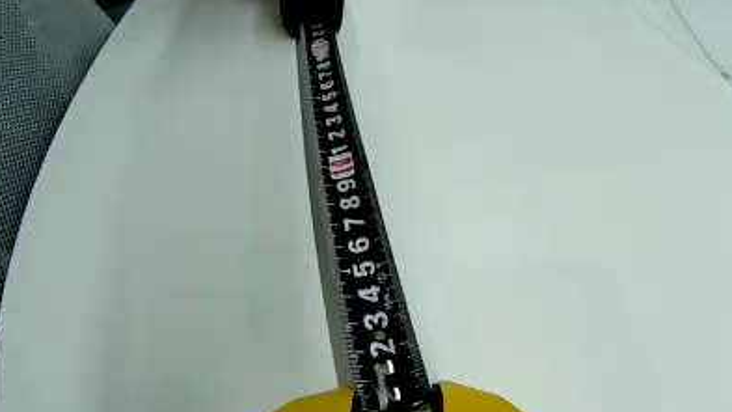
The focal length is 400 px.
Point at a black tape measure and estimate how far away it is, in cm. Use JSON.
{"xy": [362, 286], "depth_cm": 13.9}
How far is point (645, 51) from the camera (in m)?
0.281
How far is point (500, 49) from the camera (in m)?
0.258
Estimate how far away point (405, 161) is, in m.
0.193
